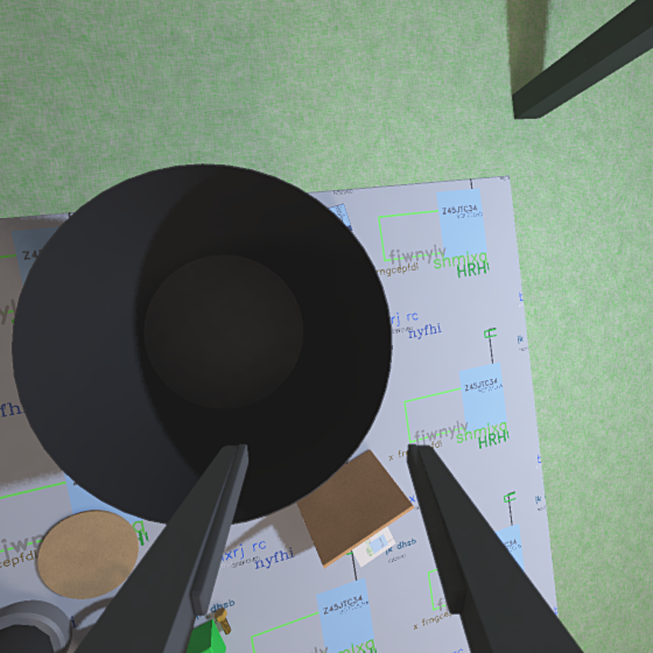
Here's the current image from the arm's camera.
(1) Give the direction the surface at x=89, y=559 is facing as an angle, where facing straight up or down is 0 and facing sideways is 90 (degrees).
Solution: 0°
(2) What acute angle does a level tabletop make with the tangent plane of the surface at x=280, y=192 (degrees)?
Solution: 89°
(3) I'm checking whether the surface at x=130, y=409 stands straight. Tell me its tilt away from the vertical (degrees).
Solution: 11°
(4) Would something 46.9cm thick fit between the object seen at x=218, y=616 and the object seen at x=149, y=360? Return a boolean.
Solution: false
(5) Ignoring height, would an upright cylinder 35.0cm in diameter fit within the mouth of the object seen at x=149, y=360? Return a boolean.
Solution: false
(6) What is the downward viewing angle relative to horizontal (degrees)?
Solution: 75°
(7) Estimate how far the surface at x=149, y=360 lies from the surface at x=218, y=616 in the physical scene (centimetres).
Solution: 31.1cm
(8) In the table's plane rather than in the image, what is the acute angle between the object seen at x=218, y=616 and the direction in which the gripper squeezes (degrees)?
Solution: 70°
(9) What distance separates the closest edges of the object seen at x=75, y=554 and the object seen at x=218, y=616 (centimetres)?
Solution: 11.1cm
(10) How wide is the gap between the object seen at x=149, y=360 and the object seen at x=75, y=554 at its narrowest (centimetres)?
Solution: 13.8cm
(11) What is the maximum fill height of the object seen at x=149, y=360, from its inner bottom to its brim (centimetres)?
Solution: 19.5cm
